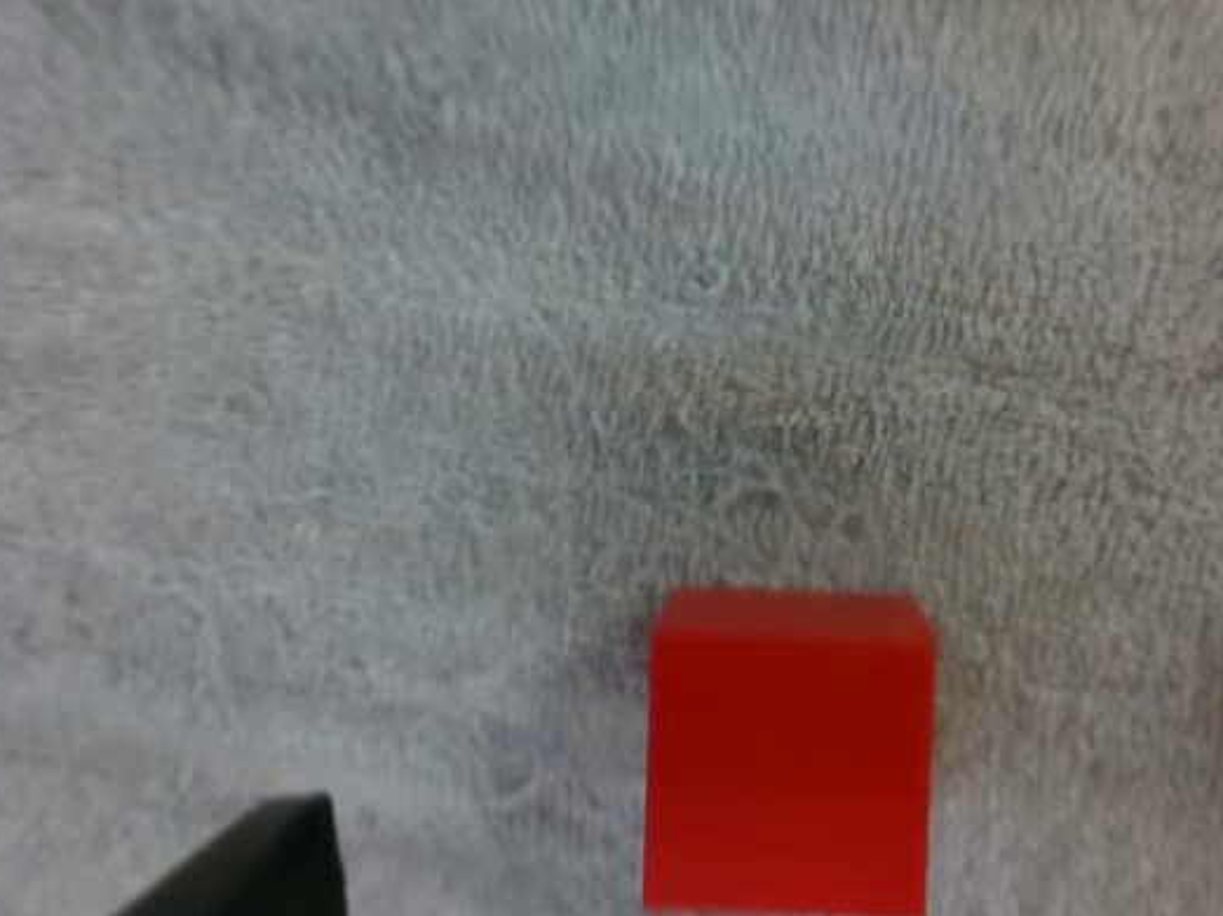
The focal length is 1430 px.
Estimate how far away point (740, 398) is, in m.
0.229
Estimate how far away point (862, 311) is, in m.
0.228
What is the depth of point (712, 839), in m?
0.197
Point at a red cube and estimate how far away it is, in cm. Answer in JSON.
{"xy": [789, 752], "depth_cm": 19.6}
